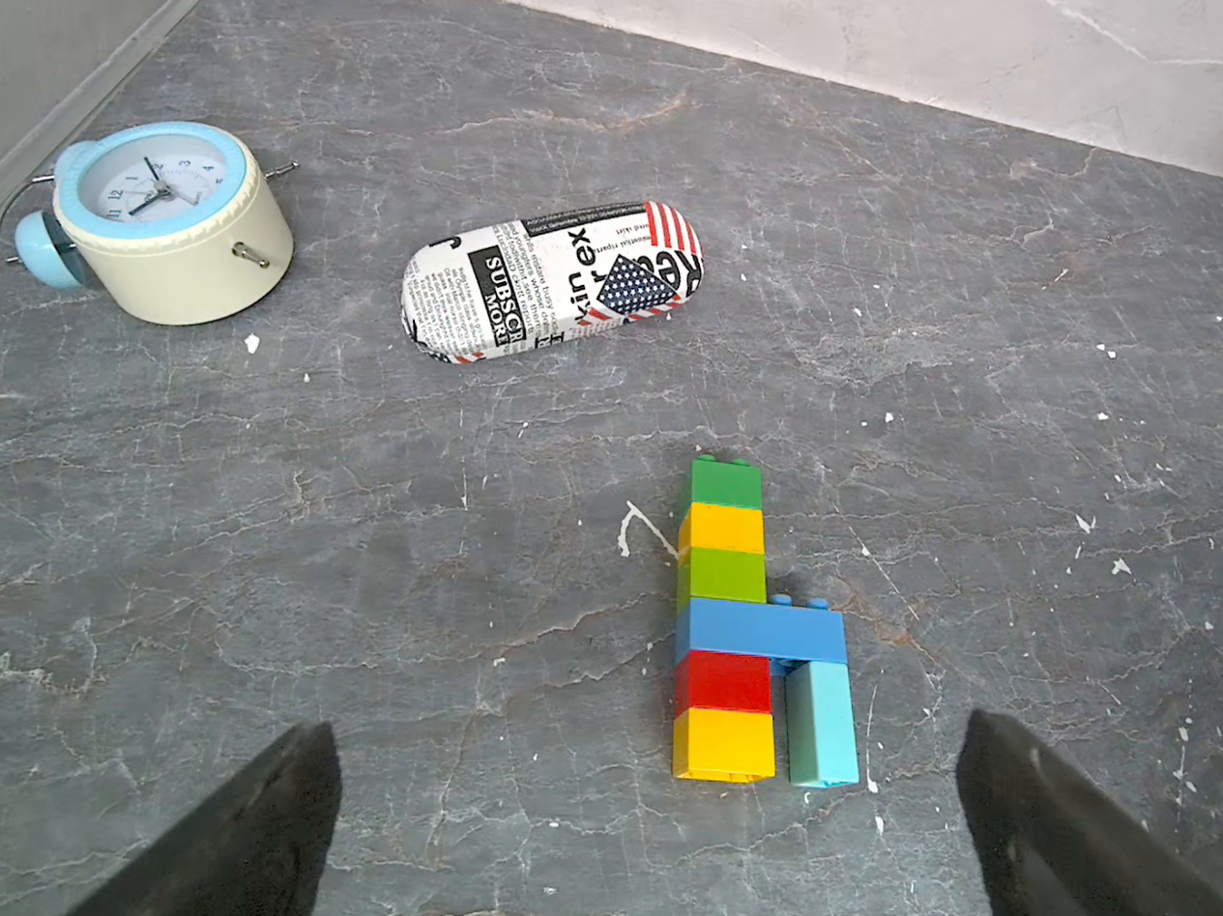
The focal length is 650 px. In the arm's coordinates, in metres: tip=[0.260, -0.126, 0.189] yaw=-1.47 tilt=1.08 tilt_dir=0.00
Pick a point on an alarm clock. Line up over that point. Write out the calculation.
Alarm clock: pixel (164, 213)
Where the gripper would land: (562, 832)
Error right in the picture ≈ -0.202 m
Error up in the picture ≈ 0.219 m
Picture right, in the arm's axes = (cos(yaw), sin(yaw)) = (cos(-1.47), sin(-1.47)) = (0.101, -0.995)
Picture up, in the arm's axes = (-sin(yaw), cos(yaw)) = (0.995, 0.101)
Move = error right · picture right + error up · picture up = -0.202 · (0.101, -0.995) + 0.219 · (0.995, 0.101) = (0.198, 0.223) m
Target = tip + move = (0.260, -0.126) + (0.198, 0.223) = (0.458, 0.097) m
Length of the move = √(0.198² + 0.223²) = 0.298 m
Lined up before moving (within 0.02 m)? 0.298 ≥ 0.02, so no
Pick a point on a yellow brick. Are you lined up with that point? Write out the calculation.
Yellow brick: pixel (719, 740)
Where the gripper would land: (562, 832)
Error right in the picture ≈ 0.052 m
Error up in the picture ≈ 0.025 m
Picture right, in the arm's axes = (cos(yaw), sin(yaw)) = (cos(-1.47), sin(-1.47)) = (0.101, -0.995)
Picture up, in the arm's axes = (-sin(yaw), cos(yaw)) = (0.995, 0.101)
Move = error right · picture right + error up · picture up = 0.052 · (0.101, -0.995) + 0.025 · (0.995, 0.101) = (0.030, -0.049) m
Target = tip + move = (0.260, -0.126) + (0.030, -0.049) = (0.290, -0.175) m
Length of the move = √(0.030² + (-0.049)²) = 0.057 m
Lined up (within 0.02 m)? 0.057 ≥ 0.02, so no
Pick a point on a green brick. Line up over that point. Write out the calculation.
Green brick: pixel (719, 575)
Where the gripper would land: (562, 832)
Error right in the picture ≈ 0.055 m
Error up in the picture ≈ 0.083 m
Picture right, in the arm's axes = (cos(yaw), sin(yaw)) = (cos(-1.47), sin(-1.47)) = (0.101, -0.995)
Picture up, in the arm's axes = (-sin(yaw), cos(yaw)) = (0.995, 0.101)
Move = error right · picture right + error up · picture up = 0.055 · (0.101, -0.995) + 0.083 · (0.995, 0.101) = (0.088, -0.046) m
Target = tip + move = (0.260, -0.126) + (0.088, -0.046) = (0.348, -0.172) m
Length of the move = √(0.088² + (-0.046)²) = 0.099 m
Lined up before moving (within 0.02 m)? 0.099 ≥ 0.02, so no
